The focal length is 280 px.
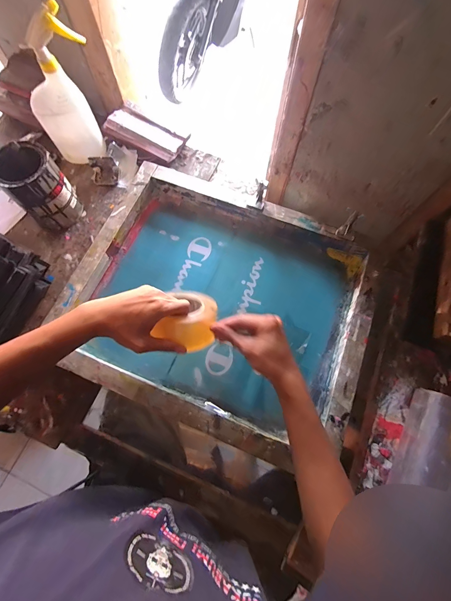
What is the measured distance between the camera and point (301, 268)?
0.60 m

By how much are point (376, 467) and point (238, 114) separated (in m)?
2.38

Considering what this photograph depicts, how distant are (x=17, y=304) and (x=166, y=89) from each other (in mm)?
1403

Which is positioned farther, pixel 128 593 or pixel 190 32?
pixel 190 32

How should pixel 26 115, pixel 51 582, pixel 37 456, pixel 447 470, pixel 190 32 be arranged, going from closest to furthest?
pixel 51 582, pixel 447 470, pixel 26 115, pixel 37 456, pixel 190 32

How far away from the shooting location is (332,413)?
469mm

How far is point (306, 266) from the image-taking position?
0.60m

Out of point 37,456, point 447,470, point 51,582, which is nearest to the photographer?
point 51,582

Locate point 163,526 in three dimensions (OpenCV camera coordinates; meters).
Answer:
(-0.069, 0.252, 0.309)

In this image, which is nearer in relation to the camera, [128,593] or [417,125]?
[128,593]

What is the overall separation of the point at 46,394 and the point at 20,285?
20.9 cm

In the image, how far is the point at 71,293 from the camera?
1.766ft

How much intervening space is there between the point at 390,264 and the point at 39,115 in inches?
31.99

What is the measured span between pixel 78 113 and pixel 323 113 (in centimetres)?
50.1

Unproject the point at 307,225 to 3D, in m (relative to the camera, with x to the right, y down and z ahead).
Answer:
(0.172, -0.159, 0.587)

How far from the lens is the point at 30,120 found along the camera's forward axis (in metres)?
0.70

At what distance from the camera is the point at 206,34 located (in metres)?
1.37

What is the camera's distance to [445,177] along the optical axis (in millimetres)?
525

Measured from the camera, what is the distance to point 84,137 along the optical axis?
0.63 metres

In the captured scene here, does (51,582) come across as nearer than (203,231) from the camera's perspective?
Yes

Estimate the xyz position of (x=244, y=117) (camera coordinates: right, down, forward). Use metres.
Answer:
(0.145, -1.426, 2.160)

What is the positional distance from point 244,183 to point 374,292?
1.755 ft

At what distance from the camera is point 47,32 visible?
0.48m
